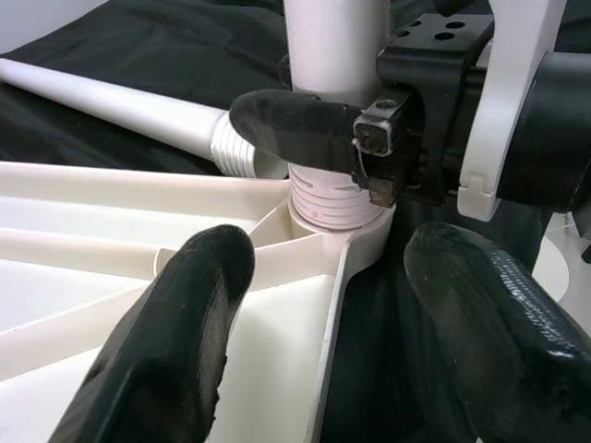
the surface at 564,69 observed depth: 10.0 cm
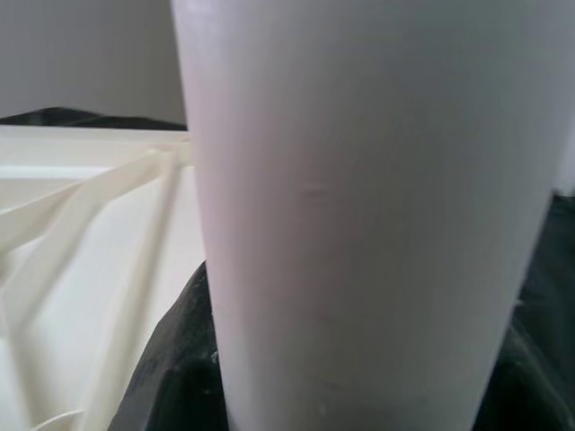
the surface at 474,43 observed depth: 4.0 cm
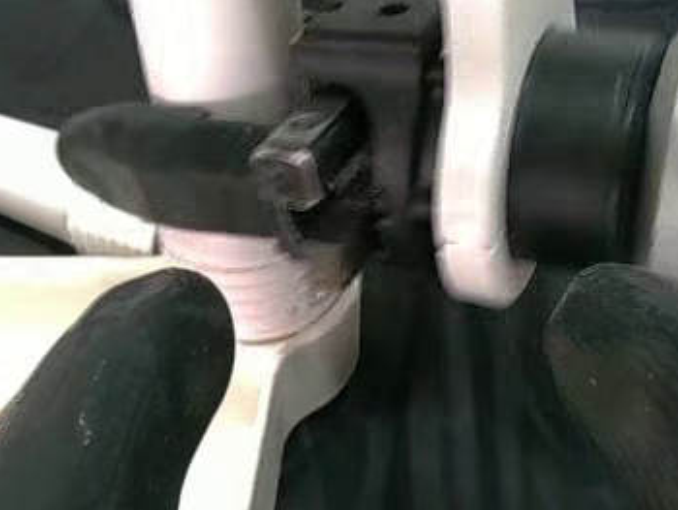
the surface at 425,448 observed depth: 22.7 cm
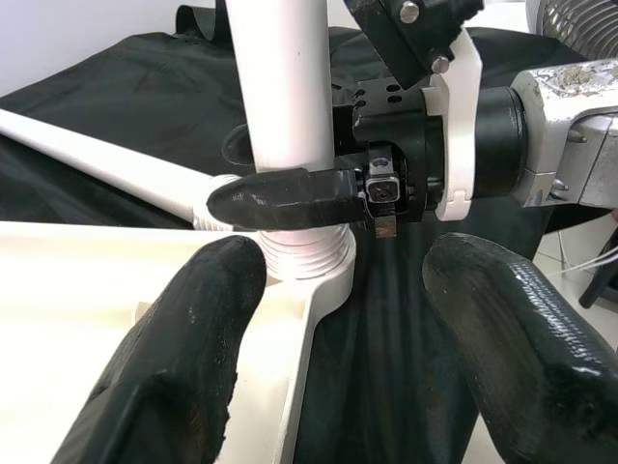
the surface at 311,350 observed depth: 21.7 cm
